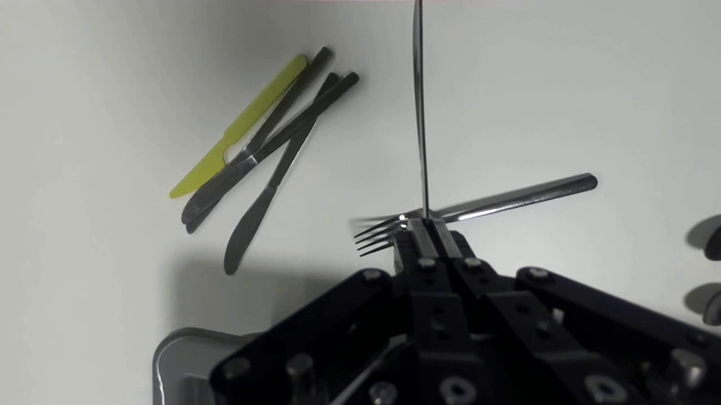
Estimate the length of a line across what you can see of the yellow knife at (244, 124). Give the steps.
Real size ≈ 17.3 cm
Edge pixels: (182, 195), (305, 58)
Size in the image = √((305 - 182)² + (195 - 58)²) = 184 px
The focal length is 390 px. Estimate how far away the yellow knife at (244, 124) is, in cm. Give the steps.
Distance from the camera = focal length · real size / size in the image = 390 · 17.3 / 184 = 36.7 cm
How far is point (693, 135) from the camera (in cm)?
30.2
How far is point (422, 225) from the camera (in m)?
0.157
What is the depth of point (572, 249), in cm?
33.0
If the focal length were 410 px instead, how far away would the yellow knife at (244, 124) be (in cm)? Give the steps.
Distance from the camera = focal length · real size / size in the image = 410 · 17.3 / 184 = 38.5 cm
